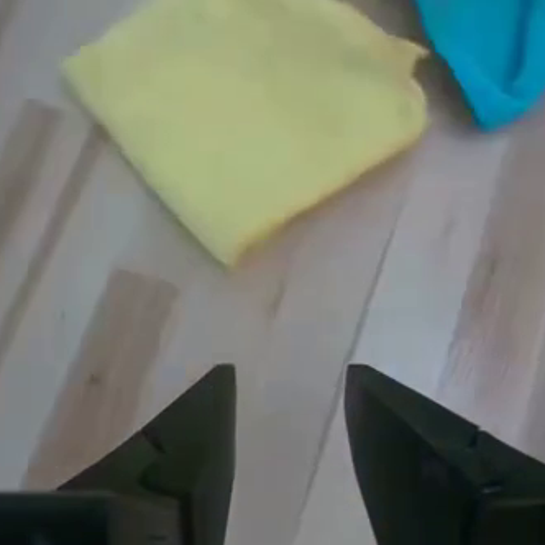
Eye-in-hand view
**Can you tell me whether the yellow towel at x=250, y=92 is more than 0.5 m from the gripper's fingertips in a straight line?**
no

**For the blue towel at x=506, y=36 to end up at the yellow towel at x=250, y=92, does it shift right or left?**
left

